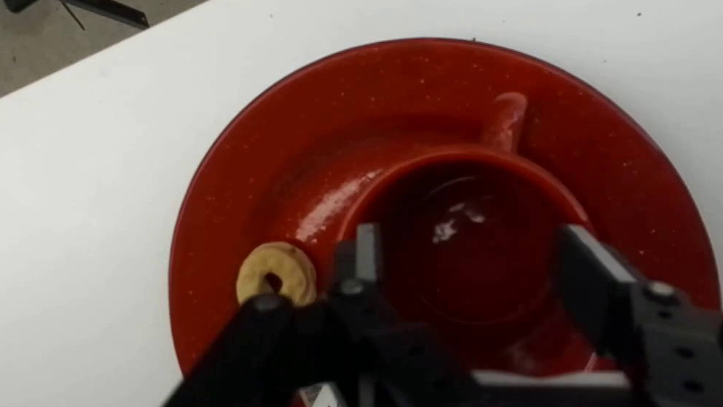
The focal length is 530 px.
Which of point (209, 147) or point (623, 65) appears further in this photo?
point (209, 147)

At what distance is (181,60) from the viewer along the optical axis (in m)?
0.29

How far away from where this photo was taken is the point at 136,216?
0.32m

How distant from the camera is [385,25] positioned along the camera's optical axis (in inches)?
10.48

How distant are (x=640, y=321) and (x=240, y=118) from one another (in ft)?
0.68

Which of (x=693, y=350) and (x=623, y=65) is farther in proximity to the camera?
(x=623, y=65)

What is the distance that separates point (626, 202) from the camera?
0.754 ft

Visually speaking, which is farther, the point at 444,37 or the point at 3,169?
the point at 3,169

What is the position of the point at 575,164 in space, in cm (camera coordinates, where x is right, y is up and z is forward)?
(9.5, 1.7, 23.6)

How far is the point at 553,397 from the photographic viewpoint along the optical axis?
93mm

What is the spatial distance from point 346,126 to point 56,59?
1505mm

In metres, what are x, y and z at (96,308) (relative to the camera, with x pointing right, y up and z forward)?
(-0.163, -0.065, 0.331)

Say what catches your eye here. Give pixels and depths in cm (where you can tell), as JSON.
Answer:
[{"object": "cup", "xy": [477, 207], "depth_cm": 24.0}, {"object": "plate", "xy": [411, 76], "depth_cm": 24.7}, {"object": "ring-shaped biscuit", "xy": [276, 273]}]

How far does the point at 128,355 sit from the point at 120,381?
19 mm

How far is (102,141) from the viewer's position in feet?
1.03

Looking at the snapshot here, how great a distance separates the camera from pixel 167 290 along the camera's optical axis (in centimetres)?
29.5

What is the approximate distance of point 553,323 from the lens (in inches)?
9.20

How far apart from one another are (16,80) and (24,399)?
1.46 m
